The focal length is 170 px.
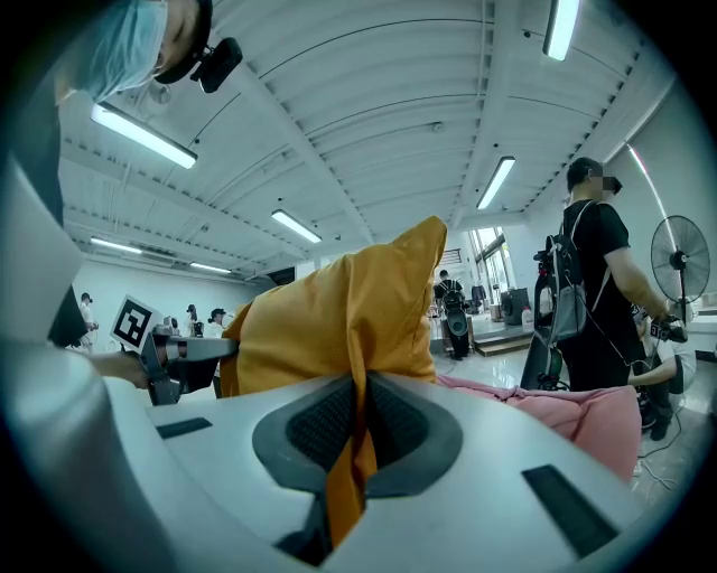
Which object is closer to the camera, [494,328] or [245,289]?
[494,328]

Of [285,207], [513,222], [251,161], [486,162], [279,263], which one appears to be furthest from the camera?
[279,263]

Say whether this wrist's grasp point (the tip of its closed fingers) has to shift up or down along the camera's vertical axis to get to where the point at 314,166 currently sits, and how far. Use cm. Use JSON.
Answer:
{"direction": "up", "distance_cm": 142.7}

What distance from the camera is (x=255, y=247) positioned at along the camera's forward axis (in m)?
3.78

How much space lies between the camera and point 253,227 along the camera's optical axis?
291.6 cm

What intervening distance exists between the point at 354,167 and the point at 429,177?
1149 mm

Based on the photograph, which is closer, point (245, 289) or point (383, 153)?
point (383, 153)

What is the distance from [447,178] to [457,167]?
261mm

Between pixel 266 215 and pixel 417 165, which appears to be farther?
pixel 266 215

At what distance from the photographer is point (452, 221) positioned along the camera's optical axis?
3368 mm

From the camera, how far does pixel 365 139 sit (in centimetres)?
152.3

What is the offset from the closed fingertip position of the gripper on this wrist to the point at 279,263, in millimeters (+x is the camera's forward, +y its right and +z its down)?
(4383, -2315, -725)

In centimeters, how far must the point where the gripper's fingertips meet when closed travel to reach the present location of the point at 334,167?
242.3

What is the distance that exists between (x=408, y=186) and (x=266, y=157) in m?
2.05

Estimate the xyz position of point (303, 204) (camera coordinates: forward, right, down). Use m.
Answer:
(2.566, -0.972, -1.386)

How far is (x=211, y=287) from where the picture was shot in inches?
159.35

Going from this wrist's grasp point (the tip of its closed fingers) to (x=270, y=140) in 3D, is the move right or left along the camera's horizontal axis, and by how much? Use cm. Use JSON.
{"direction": "left", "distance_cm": 95.9}

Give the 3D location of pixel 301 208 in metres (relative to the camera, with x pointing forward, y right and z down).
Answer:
(2.670, -1.025, -1.357)

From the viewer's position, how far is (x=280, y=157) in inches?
61.96

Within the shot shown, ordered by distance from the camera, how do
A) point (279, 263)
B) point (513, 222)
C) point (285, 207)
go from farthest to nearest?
point (279, 263), point (513, 222), point (285, 207)

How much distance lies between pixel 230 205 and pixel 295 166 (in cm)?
136.1

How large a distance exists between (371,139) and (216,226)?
3151 mm

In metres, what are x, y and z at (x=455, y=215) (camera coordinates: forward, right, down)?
(3.094, 1.958, -1.497)

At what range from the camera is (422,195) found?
261.5 centimetres

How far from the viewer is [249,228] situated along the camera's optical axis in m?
2.84

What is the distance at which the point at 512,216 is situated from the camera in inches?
120.38

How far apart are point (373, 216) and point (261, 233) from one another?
234.0 cm
